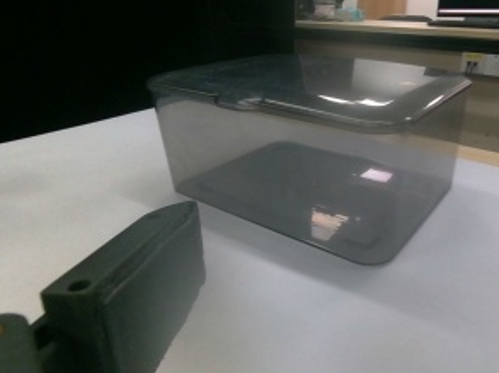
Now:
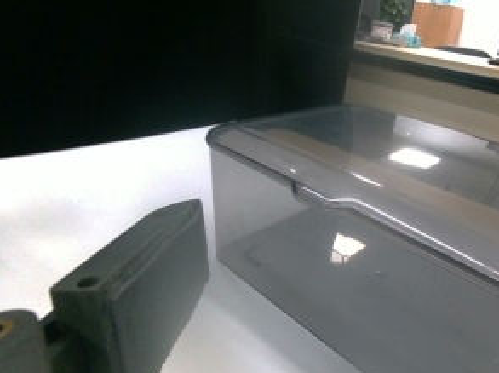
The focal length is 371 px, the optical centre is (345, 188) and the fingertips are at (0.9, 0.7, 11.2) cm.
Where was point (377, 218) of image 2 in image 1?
[276, 107]
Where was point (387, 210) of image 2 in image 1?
[286, 100]
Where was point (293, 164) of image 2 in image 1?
[215, 86]
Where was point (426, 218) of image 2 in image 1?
[313, 101]
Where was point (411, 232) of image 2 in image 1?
[300, 110]
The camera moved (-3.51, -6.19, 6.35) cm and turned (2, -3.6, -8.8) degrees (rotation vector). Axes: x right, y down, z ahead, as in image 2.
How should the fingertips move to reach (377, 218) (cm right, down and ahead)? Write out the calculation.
Match in image 1: (276, 107)
Lens distortion: small
With the camera's turn undone = (276, 107) rotated by (-2, 3.6, 8.8) degrees = (312, 113)
Parallax in y = 113 - 218 = -105 px
Pixels from centre = 113 - 188 = -75 px
Depth = (focal length · move down - pixels from centre · move ahead) / parallax = (371 · (-6.19) - (-75) · 6.35) / (-105) = (-2296.49 - (-476.25)) / (-105) = -1820.24 / (-105) = 17.3 cm
Right of the camera = (x - centre x) · depth / focal length = (377 - 345) · 17.3 / 371 = 1.5 cm
Down from the camera = (y - centre y) · depth / focal length = (218 - 188) · 17.3 / 371 = 1.4 cm
Offset = (right, down, depth) - fingertips = (1.5, 1.4, 17.3) - (0.9, 0.7, 11.2) = (0.6, 0.7, 6.1) cm
Between the fingers? no
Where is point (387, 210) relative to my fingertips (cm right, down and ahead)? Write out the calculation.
Match in image 1: (286, 100)
Lens distortion: small
With the camera's turn undone = (286, 100) rotated by (-2, 3.6, 8.8) degrees = (323, 108)
Parallax in y = 108 - 210 = -102 px
Pixels from centre = 108 - 188 = -80 px
Depth = (focal length · move down - pixels from centre · move ahead) / parallax = (371 · (-6.19) - (-80) · 6.35) / (-102) = (-2296.49 - (-508)) / (-102) = -1788.49 / (-102) = 17.5 cm
Right of the camera = (x - centre x) · depth / focal length = (387 - 345) · 17.5 / 371 = 2.0 cm
Down from the camera = (y - centre y) · depth / focal length = (210 - 188) · 17.5 / 371 = 1.0 cm
Offset = (right, down, depth) - fingertips = (2.0, 1.0, 17.5) - (0.9, 0.7, 11.2) = (1.1, 0.3, 6.3) cm
Between the fingers? no
